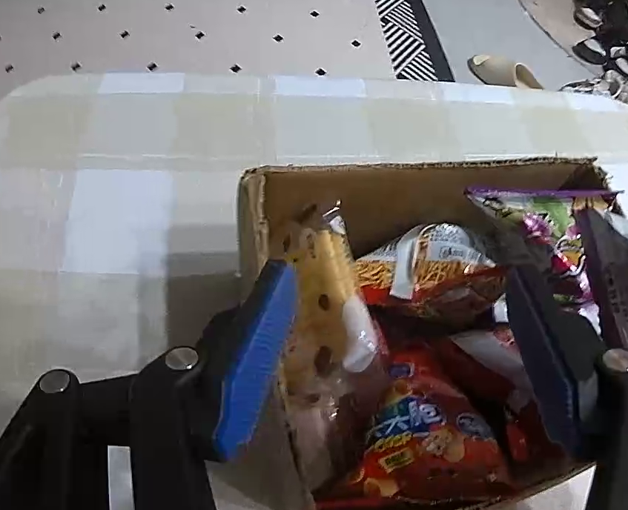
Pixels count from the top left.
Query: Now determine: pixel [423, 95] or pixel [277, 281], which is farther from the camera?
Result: pixel [423, 95]
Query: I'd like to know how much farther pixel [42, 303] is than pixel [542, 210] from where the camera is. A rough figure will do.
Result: 5 cm
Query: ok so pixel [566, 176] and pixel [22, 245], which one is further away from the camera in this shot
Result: pixel [22, 245]
